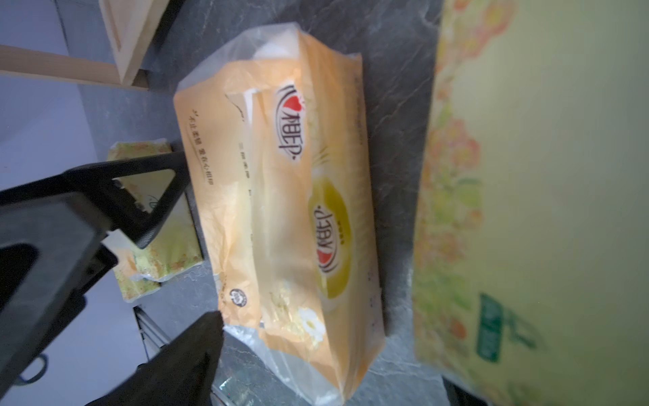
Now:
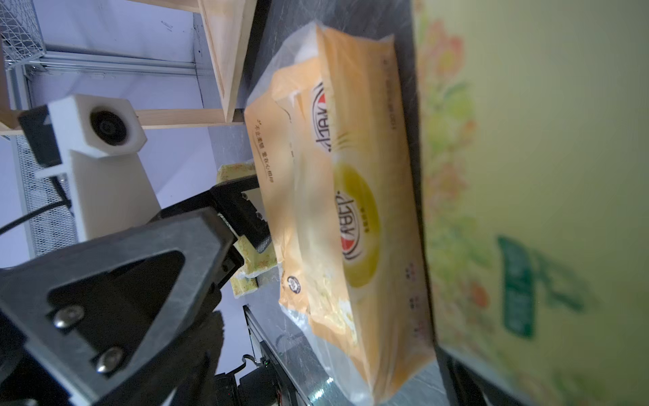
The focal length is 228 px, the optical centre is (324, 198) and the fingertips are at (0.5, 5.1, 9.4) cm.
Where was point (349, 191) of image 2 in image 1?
[328, 205]
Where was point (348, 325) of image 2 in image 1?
[308, 332]
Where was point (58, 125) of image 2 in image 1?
out of view
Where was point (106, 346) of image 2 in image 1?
out of view
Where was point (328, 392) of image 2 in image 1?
[262, 392]
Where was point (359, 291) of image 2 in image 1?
[333, 301]
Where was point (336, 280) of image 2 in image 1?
[297, 290]
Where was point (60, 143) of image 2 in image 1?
out of view
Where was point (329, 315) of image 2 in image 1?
[286, 326]
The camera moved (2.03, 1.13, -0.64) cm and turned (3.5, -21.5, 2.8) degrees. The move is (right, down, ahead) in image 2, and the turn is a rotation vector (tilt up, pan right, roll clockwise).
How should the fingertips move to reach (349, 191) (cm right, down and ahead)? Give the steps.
Same point in image 1: (328, 205)
Lens distortion: small
Without the rotation = (328, 205) rotated by (-3.5, 21.5, -2.8) degrees = (419, 218)
Parallax in x = 419 - 349 = 70 px
Pixels from centre = 419 - 324 = 95 px
Depth = (focal length * move right - pixels from centre * move ahead) / parallax = (228 * 2.03 - 95 * (-0.64)) / 70 = (462.84 - (-60.8)) / 70 = 523.64 / 70 = 7.5 cm
Right of the camera = (x - centre x) * depth / focal length = (349 - 324) * 7.5 / 228 = 0.8 cm
Down from the camera = (y - centre y) * depth / focal length = (191 - 198) * 7.5 / 228 = -0.2 cm
Offset = (right, down, depth) - fingertips = (0.8, -0.2, 7.5) - (0.5, 5.1, 9.4) = (0.3, -5.3, -1.9) cm
Between the fingers? no
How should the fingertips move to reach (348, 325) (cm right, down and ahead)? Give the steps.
Same point in image 1: (308, 332)
Lens distortion: small
Without the rotation = (308, 332) rotated by (-3.5, 21.5, -2.8) degrees = (405, 358)
Parallax in x = 405 - 348 = 57 px
Pixels from centre = 405 - 324 = 81 px
Depth = (focal length * move right - pixels from centre * move ahead) / parallax = (228 * 2.03 - 81 * (-0.64)) / 57 = (462.84 - (-51.84)) / 57 = 514.68 / 57 = 9.0 cm
Right of the camera ≈ 1.0 cm
Down from the camera ≈ 4.7 cm
Offset = (right, down, depth) - fingertips = (1.0, 4.7, 9.0) - (0.5, 5.1, 9.4) = (0.5, -0.4, -0.4) cm
Between the fingers? yes
